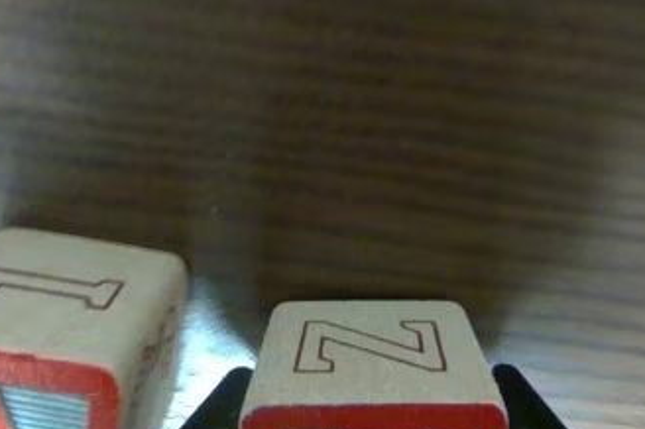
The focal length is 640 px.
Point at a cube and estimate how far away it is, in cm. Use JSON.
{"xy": [372, 424], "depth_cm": 7.0}
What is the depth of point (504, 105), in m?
0.092
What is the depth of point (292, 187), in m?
0.096
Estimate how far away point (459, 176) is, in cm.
9.5
